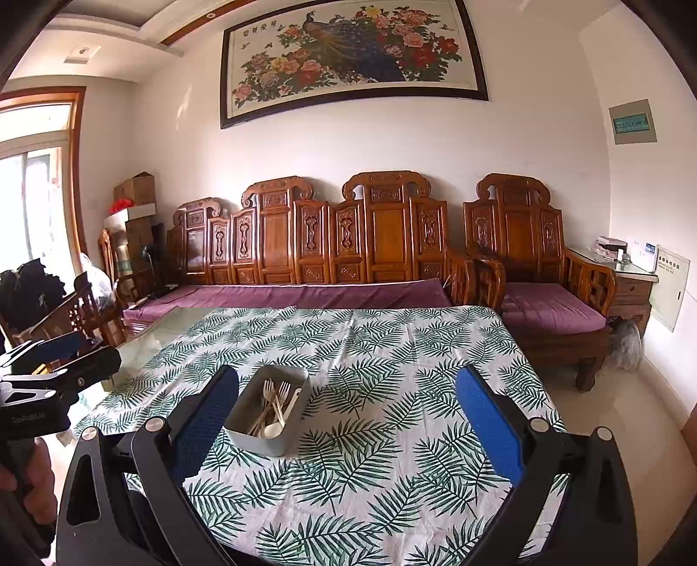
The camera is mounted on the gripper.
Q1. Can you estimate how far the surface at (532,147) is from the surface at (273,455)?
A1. approx. 6.4 feet

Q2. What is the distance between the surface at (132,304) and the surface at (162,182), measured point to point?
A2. approx. 3.5 feet

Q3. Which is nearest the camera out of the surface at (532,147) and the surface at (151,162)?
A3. the surface at (532,147)

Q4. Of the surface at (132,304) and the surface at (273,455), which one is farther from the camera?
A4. the surface at (132,304)

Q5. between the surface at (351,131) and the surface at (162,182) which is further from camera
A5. the surface at (162,182)

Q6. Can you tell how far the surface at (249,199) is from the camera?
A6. approx. 5.4 feet

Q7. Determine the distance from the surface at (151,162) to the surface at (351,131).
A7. approx. 5.9 feet

